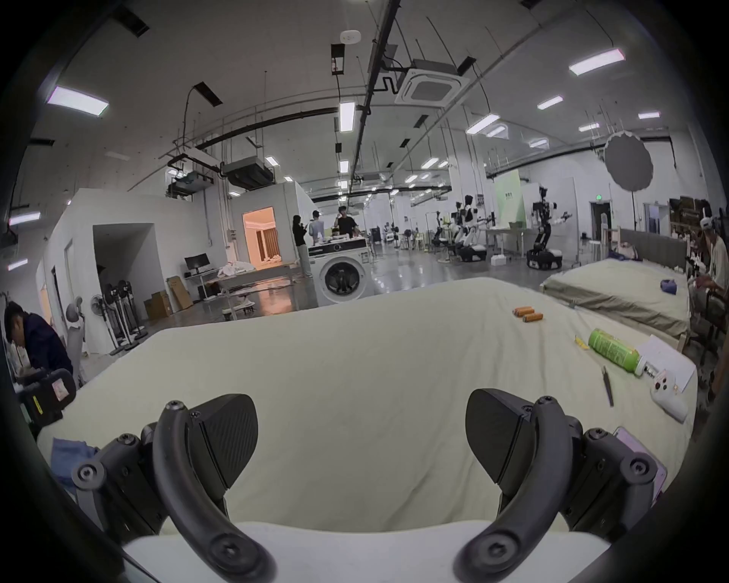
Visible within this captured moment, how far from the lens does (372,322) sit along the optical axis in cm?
74.0

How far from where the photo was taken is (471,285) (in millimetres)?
969

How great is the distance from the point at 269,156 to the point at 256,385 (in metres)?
9.428

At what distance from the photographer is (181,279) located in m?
4.422

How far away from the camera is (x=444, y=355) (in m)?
0.475

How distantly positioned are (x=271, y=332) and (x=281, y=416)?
47.7 centimetres

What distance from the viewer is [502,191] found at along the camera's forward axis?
443.8 cm

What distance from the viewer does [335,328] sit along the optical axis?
0.736m

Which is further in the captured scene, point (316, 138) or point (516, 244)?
point (316, 138)

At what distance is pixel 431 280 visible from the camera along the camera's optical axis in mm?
3577

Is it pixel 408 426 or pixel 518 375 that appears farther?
pixel 518 375

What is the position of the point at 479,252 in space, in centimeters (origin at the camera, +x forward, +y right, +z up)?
(441.0, 260.2, 88.8)

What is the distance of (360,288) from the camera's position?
2198 mm

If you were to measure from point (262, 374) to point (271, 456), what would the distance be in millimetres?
269

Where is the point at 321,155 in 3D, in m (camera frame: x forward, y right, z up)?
(7.797, -1.817, 5.765)

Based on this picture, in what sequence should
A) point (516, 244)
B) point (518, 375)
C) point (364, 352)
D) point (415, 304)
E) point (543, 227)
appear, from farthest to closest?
1. point (516, 244)
2. point (543, 227)
3. point (415, 304)
4. point (364, 352)
5. point (518, 375)

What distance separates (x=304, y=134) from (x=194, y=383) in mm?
8872

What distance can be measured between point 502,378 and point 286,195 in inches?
288.07

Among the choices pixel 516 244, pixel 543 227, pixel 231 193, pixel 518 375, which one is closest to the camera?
pixel 518 375

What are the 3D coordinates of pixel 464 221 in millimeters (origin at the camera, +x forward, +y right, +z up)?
(4726, 2423, 1721)

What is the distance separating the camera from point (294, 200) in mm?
6324

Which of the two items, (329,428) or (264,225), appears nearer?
(329,428)

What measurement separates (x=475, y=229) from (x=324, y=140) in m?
6.809
